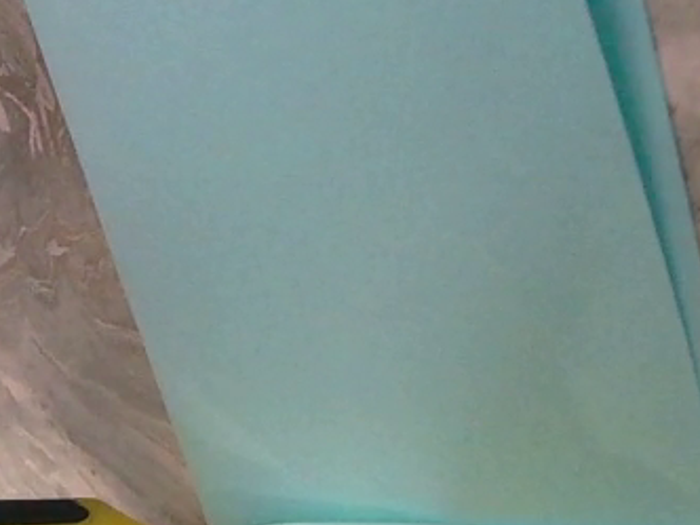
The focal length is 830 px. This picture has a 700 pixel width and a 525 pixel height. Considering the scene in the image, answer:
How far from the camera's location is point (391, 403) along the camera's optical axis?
9.2 centimetres

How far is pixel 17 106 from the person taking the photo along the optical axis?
6.49 inches

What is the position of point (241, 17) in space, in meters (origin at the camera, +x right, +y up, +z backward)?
(-0.012, 0.028, -0.097)

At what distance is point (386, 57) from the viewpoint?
79 millimetres

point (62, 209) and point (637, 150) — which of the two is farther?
point (62, 209)

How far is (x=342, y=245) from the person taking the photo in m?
0.092

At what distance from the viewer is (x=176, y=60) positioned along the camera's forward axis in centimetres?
11.1

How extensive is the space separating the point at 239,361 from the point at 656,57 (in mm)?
77

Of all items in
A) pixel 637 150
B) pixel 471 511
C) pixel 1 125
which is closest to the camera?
pixel 637 150

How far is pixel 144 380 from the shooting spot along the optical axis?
150 millimetres

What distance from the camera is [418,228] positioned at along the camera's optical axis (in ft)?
0.266

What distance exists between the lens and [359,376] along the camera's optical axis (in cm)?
9.6

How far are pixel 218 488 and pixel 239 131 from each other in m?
0.063

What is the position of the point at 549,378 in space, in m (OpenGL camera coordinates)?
(0.018, -0.010, -0.072)

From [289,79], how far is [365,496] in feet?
0.167

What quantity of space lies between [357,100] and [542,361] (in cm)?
3.2

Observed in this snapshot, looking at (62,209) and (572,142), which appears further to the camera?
(62,209)

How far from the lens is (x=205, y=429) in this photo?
134mm

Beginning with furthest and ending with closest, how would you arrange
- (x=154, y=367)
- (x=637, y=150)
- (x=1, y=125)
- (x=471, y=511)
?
1. (x=1, y=125)
2. (x=154, y=367)
3. (x=471, y=511)
4. (x=637, y=150)

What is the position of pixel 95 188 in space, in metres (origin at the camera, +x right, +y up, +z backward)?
(-0.043, 0.012, -0.144)
